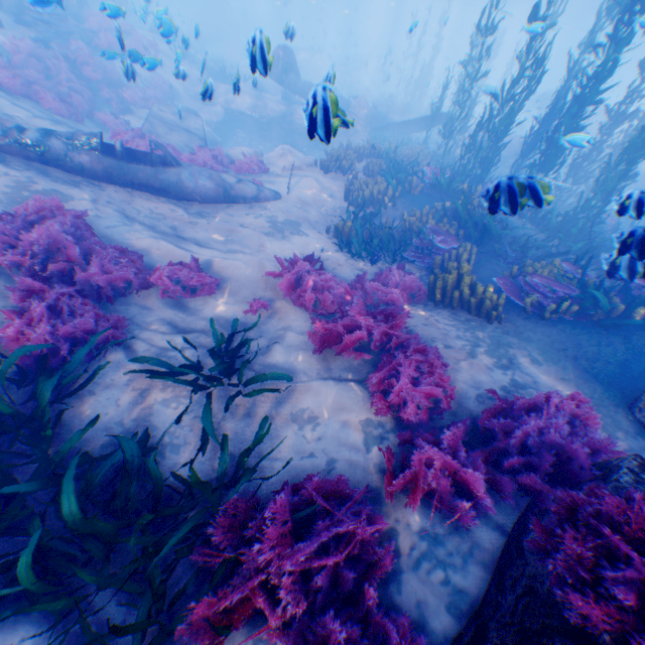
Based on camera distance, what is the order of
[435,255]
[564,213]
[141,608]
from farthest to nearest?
[564,213] > [435,255] > [141,608]

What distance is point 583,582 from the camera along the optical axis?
6.76 feet

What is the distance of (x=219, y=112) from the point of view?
1966 centimetres

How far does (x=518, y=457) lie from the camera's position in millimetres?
3262

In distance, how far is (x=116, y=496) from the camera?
124 inches

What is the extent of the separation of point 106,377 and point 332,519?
137 inches

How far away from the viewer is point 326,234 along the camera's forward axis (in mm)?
9406

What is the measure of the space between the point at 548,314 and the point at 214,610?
6950 mm

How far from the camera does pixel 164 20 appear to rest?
760 cm

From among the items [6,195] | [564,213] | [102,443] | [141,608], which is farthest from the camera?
[564,213]

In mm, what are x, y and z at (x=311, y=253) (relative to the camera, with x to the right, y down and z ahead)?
(-269, -1754, 8195)

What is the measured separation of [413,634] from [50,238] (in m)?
6.90

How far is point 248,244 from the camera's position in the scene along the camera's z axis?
7.88m

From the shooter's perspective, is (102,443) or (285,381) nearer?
(102,443)

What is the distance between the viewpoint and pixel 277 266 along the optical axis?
7.31 meters

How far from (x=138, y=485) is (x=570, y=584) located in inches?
152

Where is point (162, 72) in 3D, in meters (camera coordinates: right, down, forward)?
(-9.53, -14.94, 19.23)

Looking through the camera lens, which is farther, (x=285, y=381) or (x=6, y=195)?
(x=6, y=195)

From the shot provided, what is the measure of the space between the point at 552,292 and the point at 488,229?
2721mm

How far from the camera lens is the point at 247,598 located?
106 inches

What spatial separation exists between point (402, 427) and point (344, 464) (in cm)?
89

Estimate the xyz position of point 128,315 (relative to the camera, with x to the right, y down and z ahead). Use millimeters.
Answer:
(-3177, -107, 5281)

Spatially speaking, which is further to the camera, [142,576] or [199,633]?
[142,576]
